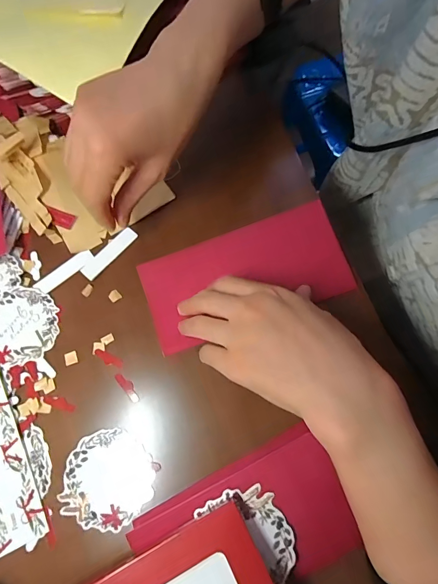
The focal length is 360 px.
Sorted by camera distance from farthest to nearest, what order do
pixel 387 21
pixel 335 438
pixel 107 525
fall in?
pixel 387 21
pixel 107 525
pixel 335 438

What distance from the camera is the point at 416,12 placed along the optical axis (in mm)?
283

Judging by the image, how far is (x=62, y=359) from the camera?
0.997 feet

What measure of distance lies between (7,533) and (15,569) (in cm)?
2.4

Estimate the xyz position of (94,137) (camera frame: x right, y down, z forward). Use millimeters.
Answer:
(-75, -93, 217)

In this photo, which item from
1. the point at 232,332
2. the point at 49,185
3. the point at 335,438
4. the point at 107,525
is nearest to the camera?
the point at 335,438

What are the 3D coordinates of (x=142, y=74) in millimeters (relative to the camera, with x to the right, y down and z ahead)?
(-47, -133, 220)

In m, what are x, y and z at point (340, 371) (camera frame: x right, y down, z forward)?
(0.065, 0.043, 0.191)

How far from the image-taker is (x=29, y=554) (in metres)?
0.260

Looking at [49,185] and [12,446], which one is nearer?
[12,446]

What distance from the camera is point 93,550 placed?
0.839 ft

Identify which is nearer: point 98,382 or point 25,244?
point 98,382

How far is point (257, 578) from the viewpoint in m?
0.217

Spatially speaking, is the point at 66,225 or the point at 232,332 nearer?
the point at 232,332

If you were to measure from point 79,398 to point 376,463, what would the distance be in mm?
225

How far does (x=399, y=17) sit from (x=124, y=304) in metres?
0.328

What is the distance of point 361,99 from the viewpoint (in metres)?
0.381

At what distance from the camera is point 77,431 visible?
28.4cm

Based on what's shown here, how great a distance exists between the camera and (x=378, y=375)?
187mm

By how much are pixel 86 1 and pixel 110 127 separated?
33.7cm

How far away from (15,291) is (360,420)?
0.297m

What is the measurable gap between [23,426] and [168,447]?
12.0 cm

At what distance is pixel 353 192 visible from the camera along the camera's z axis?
0.435 meters
